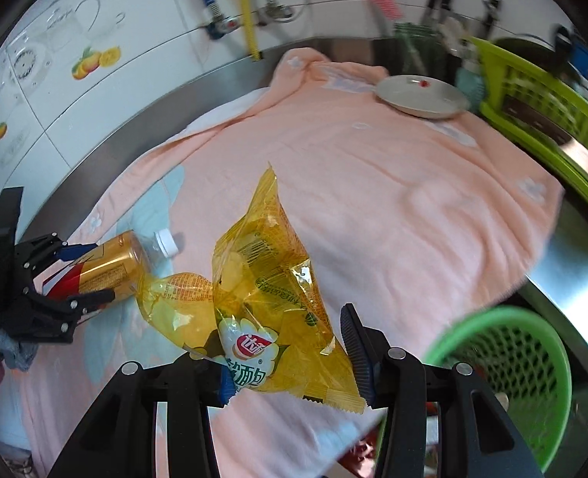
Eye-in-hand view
> Of the point at 191,140 and the point at 292,164, which has the smaller depth?
The point at 292,164
> Does the point at 397,229 appear closer to the camera than the point seen at 373,180 in this picture?
Yes
> Looking at this photo, what's the depth of the pale plate seen at 423,96?
0.35 m
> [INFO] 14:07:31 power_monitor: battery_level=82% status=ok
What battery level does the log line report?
The log line reports a battery level of 82%.
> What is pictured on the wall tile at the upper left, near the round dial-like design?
The tile shows a small picture of colourful fruit in yellow and orange.
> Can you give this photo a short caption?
Robot gripper holding a wrapper over a cloth-covered counter
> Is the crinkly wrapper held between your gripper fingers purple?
No, the wrapper in your gripper is yellow and see-through.
